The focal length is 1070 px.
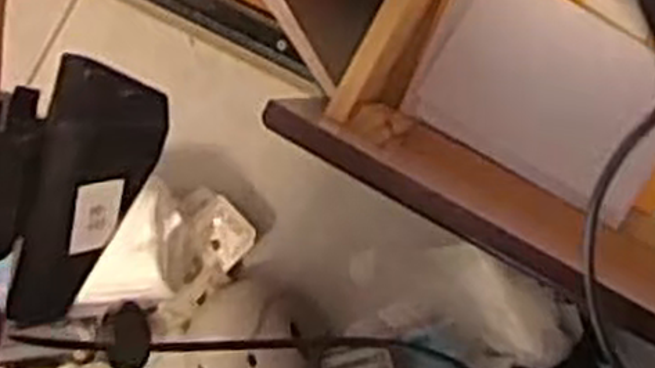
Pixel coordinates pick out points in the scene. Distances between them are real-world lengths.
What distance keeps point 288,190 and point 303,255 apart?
0.06 meters

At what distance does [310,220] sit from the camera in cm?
90.1

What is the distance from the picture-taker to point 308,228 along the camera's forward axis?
2.956 ft

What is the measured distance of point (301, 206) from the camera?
89.7 centimetres

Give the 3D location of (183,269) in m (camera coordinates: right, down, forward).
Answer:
(-0.105, 0.062, 0.796)

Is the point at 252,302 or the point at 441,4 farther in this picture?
the point at 252,302

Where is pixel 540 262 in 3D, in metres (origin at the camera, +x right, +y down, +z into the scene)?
(0.107, 0.039, 0.536)

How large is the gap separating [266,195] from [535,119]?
0.29 meters

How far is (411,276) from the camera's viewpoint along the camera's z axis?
861mm

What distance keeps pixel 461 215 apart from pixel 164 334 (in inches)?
14.29

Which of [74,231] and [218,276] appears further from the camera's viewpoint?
[218,276]

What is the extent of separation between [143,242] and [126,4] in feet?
0.72

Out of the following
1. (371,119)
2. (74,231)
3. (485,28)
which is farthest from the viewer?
(485,28)

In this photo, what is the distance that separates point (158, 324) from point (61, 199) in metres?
0.58

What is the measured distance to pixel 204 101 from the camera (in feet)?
2.86

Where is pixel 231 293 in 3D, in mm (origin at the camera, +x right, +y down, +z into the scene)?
(-72, 83, 822)

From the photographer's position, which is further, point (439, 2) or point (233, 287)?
point (233, 287)

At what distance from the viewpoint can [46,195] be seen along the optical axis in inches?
10.66

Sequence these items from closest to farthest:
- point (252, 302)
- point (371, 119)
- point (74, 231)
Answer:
1. point (74, 231)
2. point (371, 119)
3. point (252, 302)

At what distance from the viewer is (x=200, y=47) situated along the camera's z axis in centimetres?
86.8

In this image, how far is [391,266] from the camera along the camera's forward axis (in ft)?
2.85

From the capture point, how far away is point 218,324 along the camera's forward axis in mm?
819
